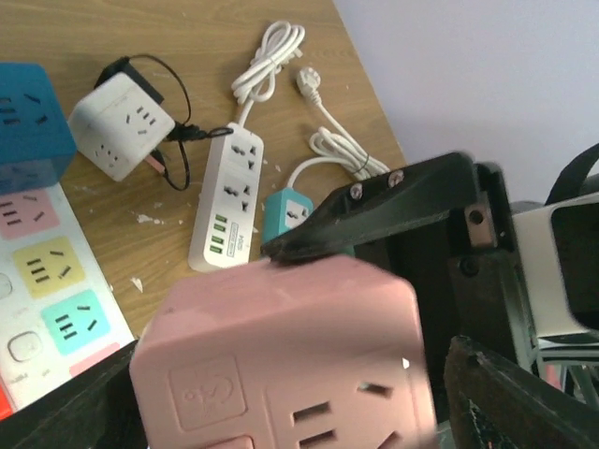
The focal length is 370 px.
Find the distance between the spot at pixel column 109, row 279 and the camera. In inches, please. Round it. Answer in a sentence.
The camera sees the spot at pixel column 109, row 279 at a depth of 12 in.
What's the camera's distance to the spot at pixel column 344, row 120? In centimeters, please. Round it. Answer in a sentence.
The depth of the spot at pixel column 344, row 120 is 60 cm.
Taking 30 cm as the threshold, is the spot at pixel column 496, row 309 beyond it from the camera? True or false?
false
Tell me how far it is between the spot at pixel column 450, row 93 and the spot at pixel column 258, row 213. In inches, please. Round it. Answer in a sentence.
Measured point to point, the spot at pixel column 450, row 93 and the spot at pixel column 258, row 213 are 18 in apart.
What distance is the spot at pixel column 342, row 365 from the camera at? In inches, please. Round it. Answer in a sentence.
The spot at pixel column 342, row 365 lies at roughly 3 in from the camera.
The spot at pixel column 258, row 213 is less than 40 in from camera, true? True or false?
true
